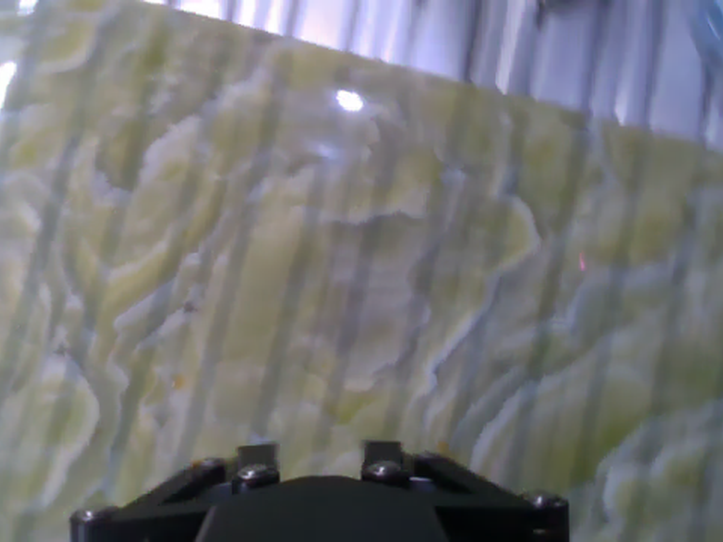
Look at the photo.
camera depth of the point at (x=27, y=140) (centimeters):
42.0
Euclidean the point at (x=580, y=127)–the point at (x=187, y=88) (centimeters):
25.4
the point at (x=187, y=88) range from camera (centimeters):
43.1
